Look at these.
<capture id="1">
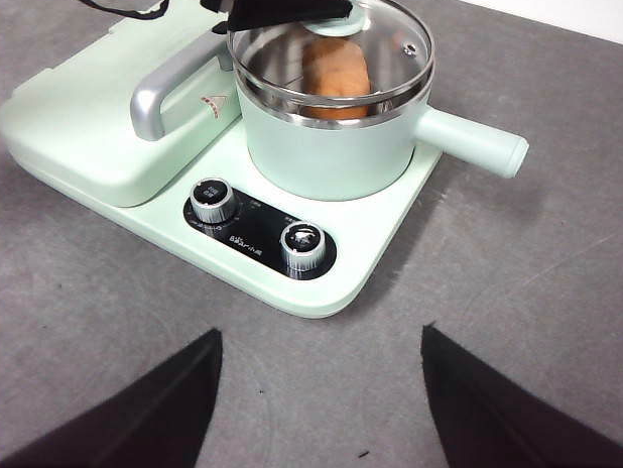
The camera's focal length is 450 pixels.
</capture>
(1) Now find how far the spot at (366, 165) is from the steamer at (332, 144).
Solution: 3.7 centimeters
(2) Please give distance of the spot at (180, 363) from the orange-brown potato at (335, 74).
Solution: 29.5 centimeters
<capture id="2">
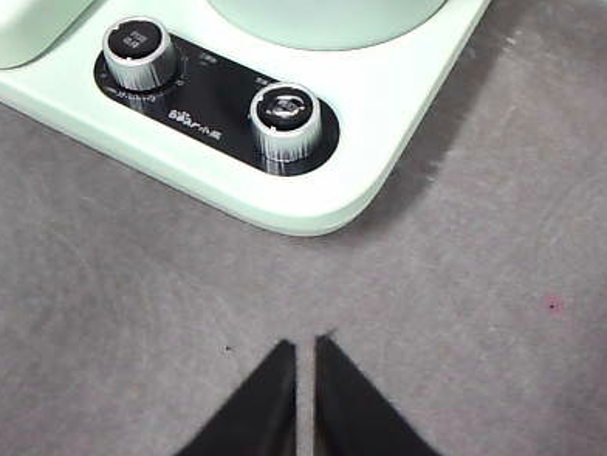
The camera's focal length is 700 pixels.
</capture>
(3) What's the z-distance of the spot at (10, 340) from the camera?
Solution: 34.8 centimeters
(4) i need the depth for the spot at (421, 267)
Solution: 36.2 centimeters
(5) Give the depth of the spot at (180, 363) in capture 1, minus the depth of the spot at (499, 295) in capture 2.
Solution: -25.4 centimeters
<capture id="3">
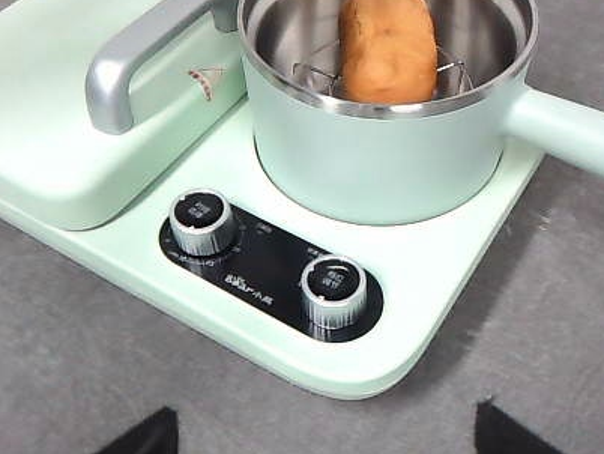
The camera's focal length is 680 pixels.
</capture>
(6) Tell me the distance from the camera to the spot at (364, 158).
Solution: 34.1 centimeters
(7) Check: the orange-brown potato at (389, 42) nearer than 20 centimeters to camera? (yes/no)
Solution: no
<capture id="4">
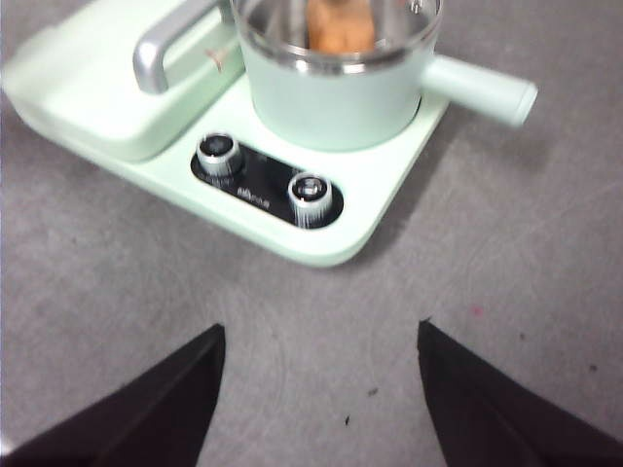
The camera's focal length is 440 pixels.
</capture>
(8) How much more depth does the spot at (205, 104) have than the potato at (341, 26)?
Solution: 6.3 centimeters
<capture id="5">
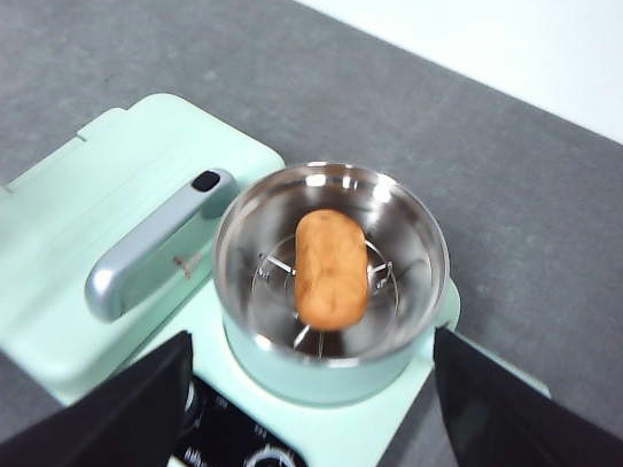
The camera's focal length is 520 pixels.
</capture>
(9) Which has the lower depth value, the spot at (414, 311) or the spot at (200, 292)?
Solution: the spot at (414, 311)
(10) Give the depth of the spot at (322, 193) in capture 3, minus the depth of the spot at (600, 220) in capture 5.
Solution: -17.2 centimeters
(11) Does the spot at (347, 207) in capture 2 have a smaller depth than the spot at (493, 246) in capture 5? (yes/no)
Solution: yes
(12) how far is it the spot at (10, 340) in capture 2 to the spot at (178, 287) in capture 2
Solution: 8.5 centimeters
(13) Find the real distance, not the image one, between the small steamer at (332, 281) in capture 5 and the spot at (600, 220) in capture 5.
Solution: 36.2 centimeters
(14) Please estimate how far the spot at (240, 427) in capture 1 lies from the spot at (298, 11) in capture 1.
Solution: 29.5 centimeters
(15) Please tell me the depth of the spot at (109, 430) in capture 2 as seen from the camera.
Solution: 32.7 centimeters
